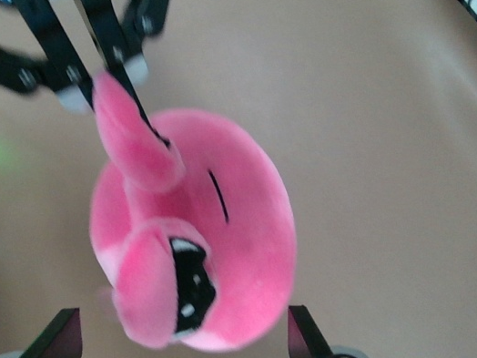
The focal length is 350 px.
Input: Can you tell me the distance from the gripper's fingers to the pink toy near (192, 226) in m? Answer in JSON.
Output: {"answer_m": 0.049}
